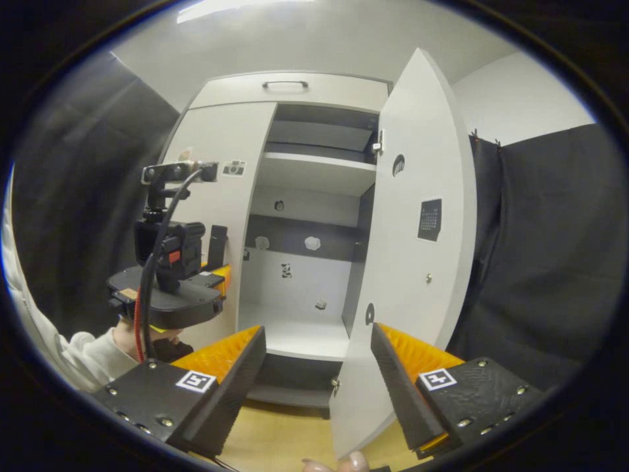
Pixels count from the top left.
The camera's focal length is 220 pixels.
**Question:** Say how far the bar handle seen at [285, 84] is from pixel [328, 244].
(A) 16.1 cm (B) 53.2 cm (C) 29.2 cm
**Answer:** B

**Question:** Need depth of the bar handle seen at [285, 84] from the camera.
(A) 24.5 cm (B) 58.2 cm (C) 89.6 cm (D) 37.8 cm
**Answer:** D

**Question:** Can you tell how far pixel [328, 244] is from the camera?
(A) 63.6 cm (B) 111.3 cm
**Answer:** A

**Question:** Give the depth of pixel [425, 254] relative to the camera.
(A) 7.7 cm (B) 16.4 cm (C) 34.9 cm (D) 74.1 cm
**Answer:** B

**Question:** What distance is pixel [207, 366] from the camera at?
(A) 3.8 cm (B) 7.7 cm
**Answer:** B

**Question:** Is pixel [203, 129] less than 71 cm away from where the picture was taken?
(A) Yes (B) No
**Answer:** A

**Question:** Estimate the extra distance from the camera to pixel [178, 137] compared with pixel [446, 212].
(A) 23.0 cm (B) 11.2 cm
**Answer:** A

**Question:** Could you estimate how far pixel [235, 293] is from the camera?
(A) 63.4 cm (B) 35.1 cm
**Answer:** B

